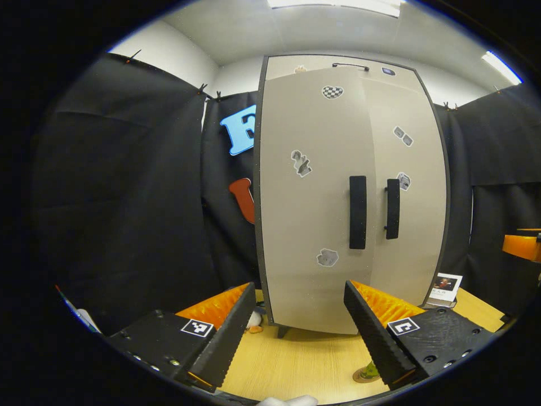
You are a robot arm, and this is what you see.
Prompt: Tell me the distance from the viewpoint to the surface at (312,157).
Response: The camera is 355 mm from the surface at (312,157).

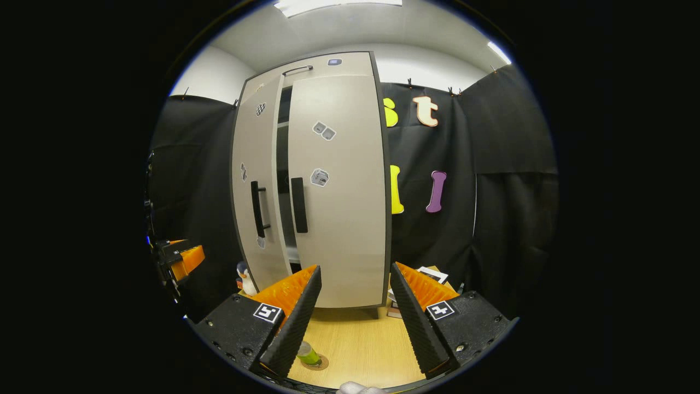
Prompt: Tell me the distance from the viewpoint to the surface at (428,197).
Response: The camera is 885 mm from the surface at (428,197).

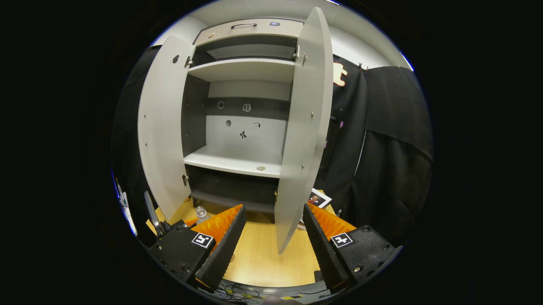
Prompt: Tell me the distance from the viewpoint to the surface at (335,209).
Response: The camera is 1173 mm from the surface at (335,209).

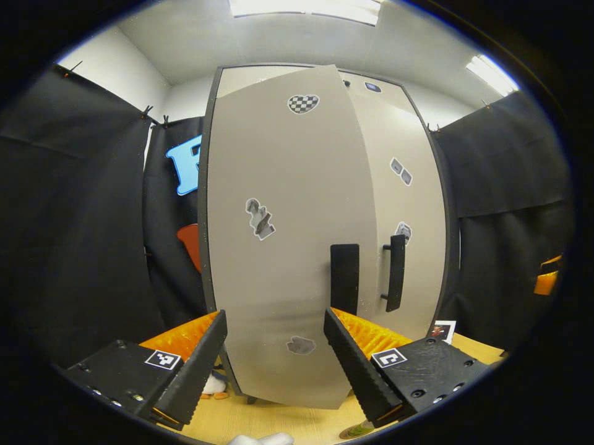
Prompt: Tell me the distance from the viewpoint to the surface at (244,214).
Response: The camera is 280 mm from the surface at (244,214).

